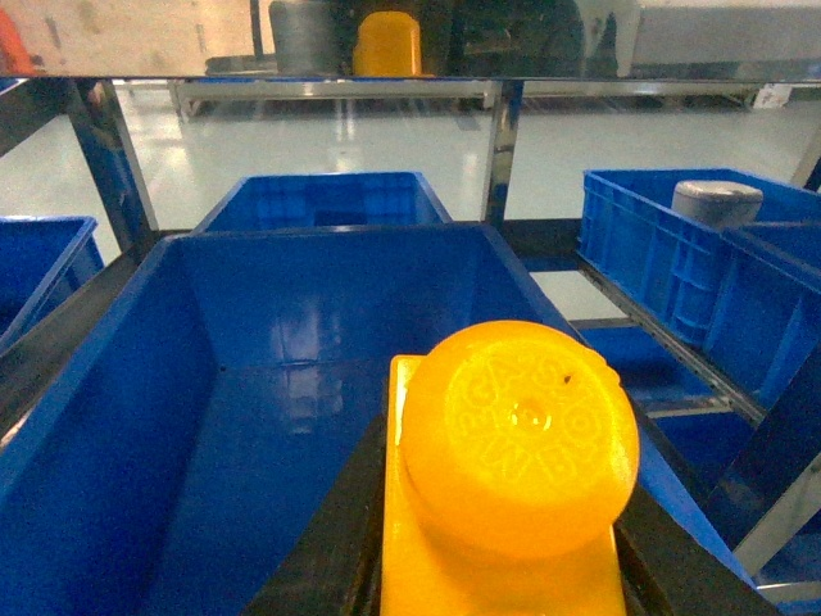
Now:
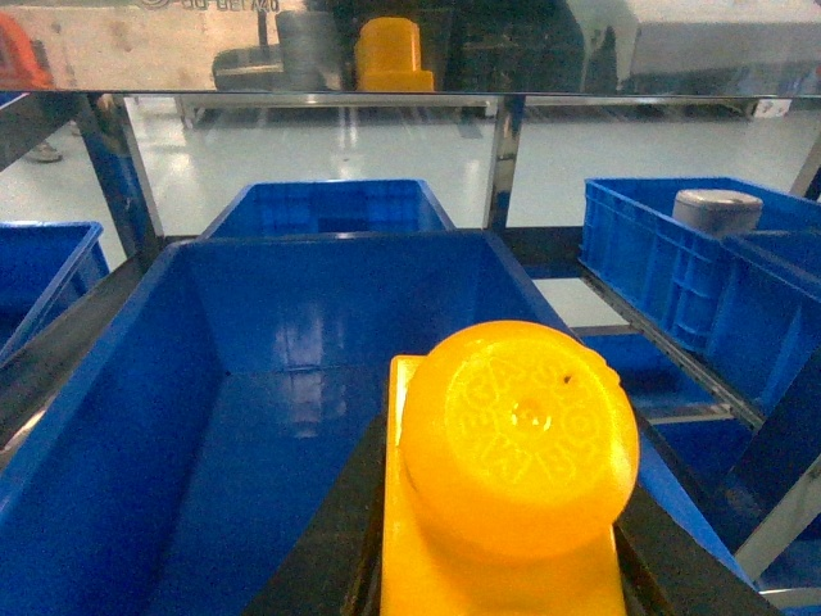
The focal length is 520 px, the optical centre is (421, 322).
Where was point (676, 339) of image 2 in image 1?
[676, 332]
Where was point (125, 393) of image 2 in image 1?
[116, 390]
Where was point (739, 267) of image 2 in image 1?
[739, 259]
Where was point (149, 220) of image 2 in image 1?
[143, 214]
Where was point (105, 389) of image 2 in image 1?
[96, 386]
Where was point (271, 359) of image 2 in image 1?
[266, 354]
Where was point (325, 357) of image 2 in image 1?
[321, 352]
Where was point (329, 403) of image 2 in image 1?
[325, 398]
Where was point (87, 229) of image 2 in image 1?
[81, 223]
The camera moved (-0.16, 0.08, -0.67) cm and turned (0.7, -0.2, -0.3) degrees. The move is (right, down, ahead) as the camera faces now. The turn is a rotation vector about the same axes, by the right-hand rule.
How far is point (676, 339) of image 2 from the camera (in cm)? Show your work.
Match in image 1: (676, 332)
Lens distortion: small
With the camera's turn undone = (676, 332) rotated by (-0.7, 0.2, 0.3) degrees = (678, 340)
Disparity in x = 678 - 676 = 2 px, too small to triangulate
Estimated depth ≈ 73.0 cm
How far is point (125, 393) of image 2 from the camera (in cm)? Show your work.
Match in image 1: (116, 390)
Lens distortion: small
With the camera's turn undone = (116, 390) rotated by (-0.7, 0.2, 0.3) degrees = (118, 395)
Disparity in x = 118 - 125 = -7 px, too small to triangulate
Estimated depth ≈ 38.3 cm
